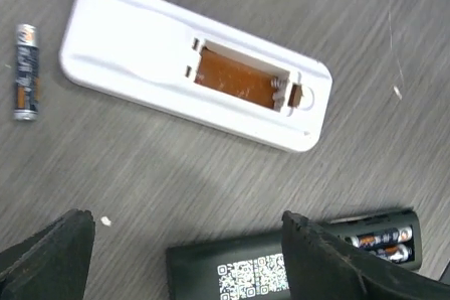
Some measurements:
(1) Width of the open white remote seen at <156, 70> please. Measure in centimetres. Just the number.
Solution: 4.9
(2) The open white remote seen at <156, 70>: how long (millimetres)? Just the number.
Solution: 129
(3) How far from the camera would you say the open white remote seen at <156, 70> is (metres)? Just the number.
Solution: 0.177
